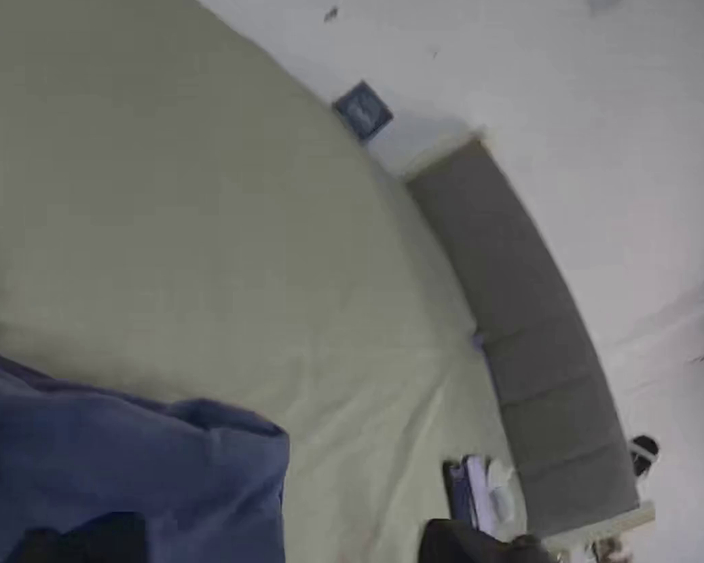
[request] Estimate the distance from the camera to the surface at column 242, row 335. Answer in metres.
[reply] 0.278 m
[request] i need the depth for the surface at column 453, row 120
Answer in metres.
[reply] 1.215 m
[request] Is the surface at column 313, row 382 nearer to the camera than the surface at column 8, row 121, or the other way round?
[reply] the surface at column 8, row 121
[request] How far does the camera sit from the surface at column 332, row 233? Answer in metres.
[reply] 0.529 m
